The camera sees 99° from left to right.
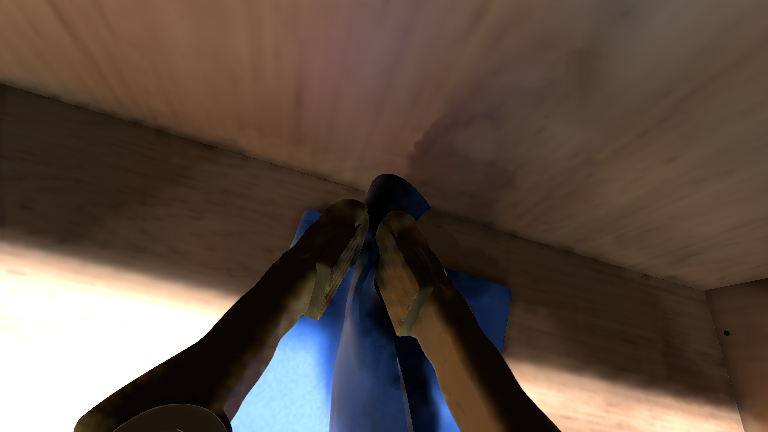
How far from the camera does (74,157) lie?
21.2 centimetres

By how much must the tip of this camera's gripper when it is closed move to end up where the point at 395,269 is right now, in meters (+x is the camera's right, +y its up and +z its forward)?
(0.010, -0.011, -0.022)

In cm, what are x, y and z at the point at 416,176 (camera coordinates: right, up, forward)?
(2.3, 2.8, 23.3)

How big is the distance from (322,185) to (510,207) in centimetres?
14.2

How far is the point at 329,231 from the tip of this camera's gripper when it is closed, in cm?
2.8

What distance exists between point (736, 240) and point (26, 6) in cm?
44.9

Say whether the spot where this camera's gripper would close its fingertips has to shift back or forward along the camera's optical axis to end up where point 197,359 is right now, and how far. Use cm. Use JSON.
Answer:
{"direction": "back", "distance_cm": 7.4}

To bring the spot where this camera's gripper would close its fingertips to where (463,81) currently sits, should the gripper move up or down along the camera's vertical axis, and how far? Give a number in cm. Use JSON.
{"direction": "up", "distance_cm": 7.2}

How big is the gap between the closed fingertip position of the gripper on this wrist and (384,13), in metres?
0.09

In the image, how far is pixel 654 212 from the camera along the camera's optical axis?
0.730 feet

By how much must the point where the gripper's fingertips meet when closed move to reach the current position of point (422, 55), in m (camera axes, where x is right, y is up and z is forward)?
(0.024, 0.081, 0.016)

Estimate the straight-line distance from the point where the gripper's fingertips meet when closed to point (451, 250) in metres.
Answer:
0.14

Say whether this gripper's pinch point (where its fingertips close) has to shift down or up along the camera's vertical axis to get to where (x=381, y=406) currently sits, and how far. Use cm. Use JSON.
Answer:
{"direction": "down", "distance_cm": 6.1}

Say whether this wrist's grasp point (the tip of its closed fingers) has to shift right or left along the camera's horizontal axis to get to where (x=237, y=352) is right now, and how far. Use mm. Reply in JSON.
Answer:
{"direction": "left", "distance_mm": 22}

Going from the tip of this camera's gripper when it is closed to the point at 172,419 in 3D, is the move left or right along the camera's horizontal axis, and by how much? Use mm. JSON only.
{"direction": "left", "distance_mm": 25}

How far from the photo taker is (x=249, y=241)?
22.0 centimetres

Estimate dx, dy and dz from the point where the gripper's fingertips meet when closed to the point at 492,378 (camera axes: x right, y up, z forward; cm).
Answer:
(3.2, -3.1, -5.7)

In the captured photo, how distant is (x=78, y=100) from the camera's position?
0.22 metres

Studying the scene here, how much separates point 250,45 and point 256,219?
0.11 m

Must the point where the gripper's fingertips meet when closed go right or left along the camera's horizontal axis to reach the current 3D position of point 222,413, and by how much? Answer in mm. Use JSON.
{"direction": "left", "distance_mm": 22}
